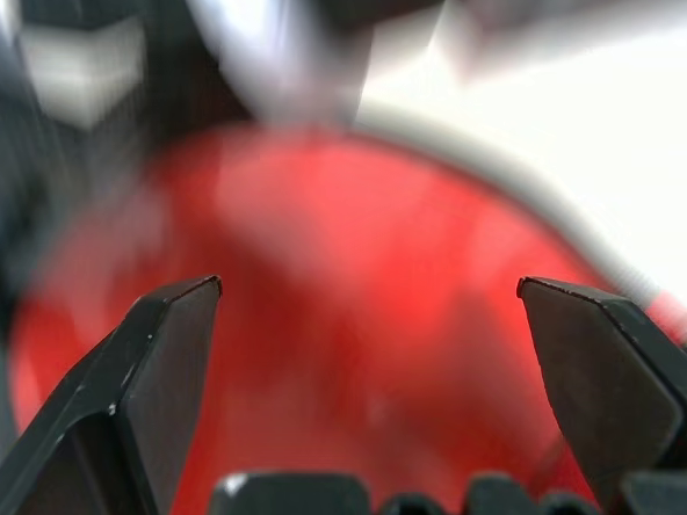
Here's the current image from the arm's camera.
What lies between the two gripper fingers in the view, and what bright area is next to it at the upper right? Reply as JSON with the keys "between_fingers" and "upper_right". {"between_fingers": "blurry red rounded object", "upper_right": "white surface"}
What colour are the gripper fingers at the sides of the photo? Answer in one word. Black
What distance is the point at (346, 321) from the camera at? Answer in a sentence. I'd estimate 5.5 in.
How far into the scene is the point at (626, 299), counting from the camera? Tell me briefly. About 3.1 in.
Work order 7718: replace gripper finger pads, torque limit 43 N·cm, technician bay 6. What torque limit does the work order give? 43 N·cm
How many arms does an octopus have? An octopus has eight arms.
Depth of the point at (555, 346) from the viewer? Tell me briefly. 3.6 in.
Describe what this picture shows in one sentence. A close-up, out-of-focus view of a large, shiny, rounded red object, with two dark gripper fingers at the lower left and right and a bright white area at the upper right.
